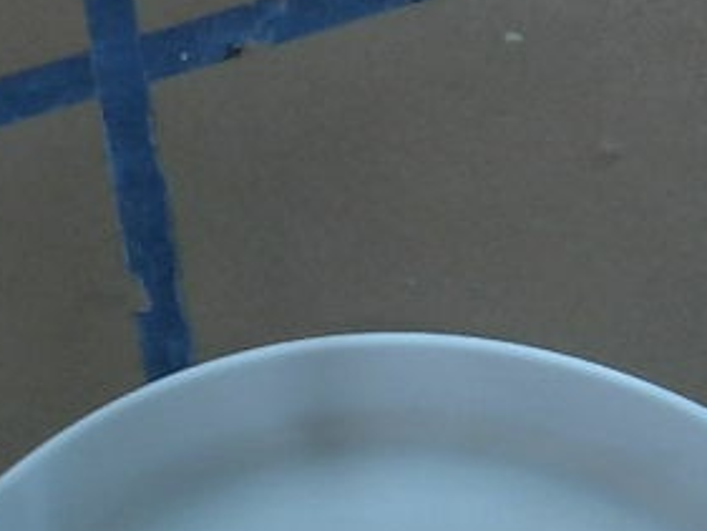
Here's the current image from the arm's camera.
please estimate depth for the spot at pixel (625, 494)
Use centimetres.
About 17.1cm
Estimate the camera's range to the spot at pixel (461, 167). Use centimetres.
About 19.8cm
please estimate depth for the spot at pixel (111, 169)
Use centimetres.
About 21.3cm
Tell me if the spot at pixel (423, 96) is beyond 10cm from the camera.
Yep
